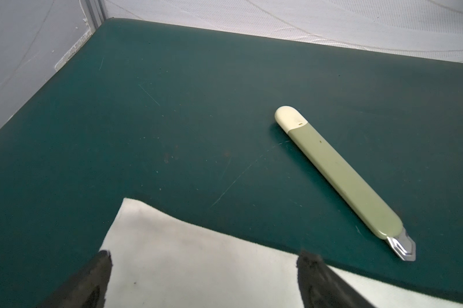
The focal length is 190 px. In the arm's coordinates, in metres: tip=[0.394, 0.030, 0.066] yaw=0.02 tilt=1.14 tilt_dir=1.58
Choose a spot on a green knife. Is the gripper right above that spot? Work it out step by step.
Green knife: pixel (342, 178)
Where the gripper would land: (203, 280)
Offset right in the image ≈ 0.128 m
Offset up in the image ≈ 0.075 m
Image right, in the arm's axes = (cos(yaw), sin(yaw)) = (cos(0.02), sin(0.02)) = (1.000, 0.020)
Image up, in the arm's axes = (-sin(yaw), cos(yaw)) = (-0.020, 1.000)
Move = offset right × image right + offset up × image up = 0.128 × (1.000, 0.020) + 0.075 × (-0.020, 1.000) = (0.127, 0.078) m
Goal = tip + move = (0.394, 0.030) + (0.127, 0.078) = (0.521, 0.108) m
Distance to move = √(0.127² + 0.078²) = 0.149 m
Lined up (within 0.02 m)? 0.149 ≥ 0.02, so no
